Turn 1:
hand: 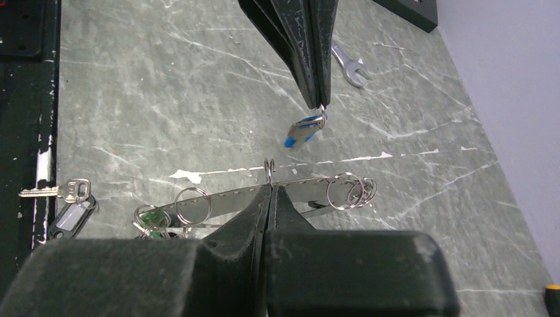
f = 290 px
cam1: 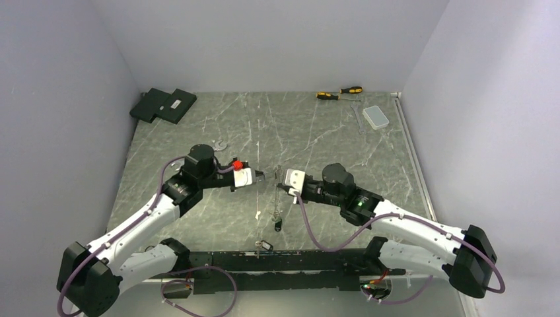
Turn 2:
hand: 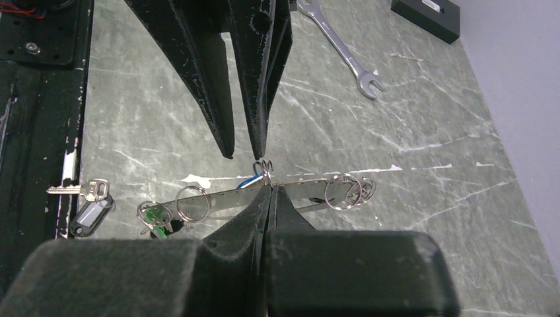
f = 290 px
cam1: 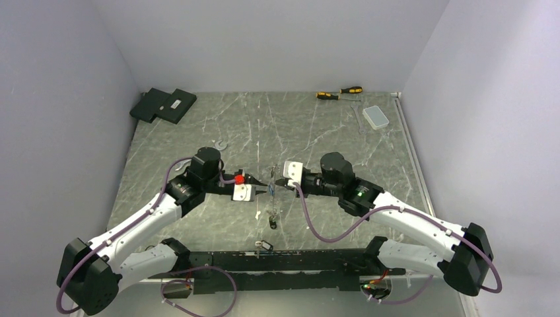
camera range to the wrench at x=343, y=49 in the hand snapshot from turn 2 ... 49.7 centimetres.
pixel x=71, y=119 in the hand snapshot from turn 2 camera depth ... 31.4 centimetres.
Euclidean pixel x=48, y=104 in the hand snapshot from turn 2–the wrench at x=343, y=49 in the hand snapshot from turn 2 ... 42.6 centimetres.
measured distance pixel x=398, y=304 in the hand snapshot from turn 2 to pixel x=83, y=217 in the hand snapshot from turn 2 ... 33.8 centimetres.
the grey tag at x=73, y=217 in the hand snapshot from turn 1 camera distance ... 26.3 centimetres.
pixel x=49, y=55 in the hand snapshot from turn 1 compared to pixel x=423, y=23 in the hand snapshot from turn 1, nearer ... Pixel x=49, y=55 in the hand snapshot from turn 1.
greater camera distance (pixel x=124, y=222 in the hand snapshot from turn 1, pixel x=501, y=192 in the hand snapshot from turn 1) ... Pixel x=501, y=192 in the hand snapshot from turn 1.
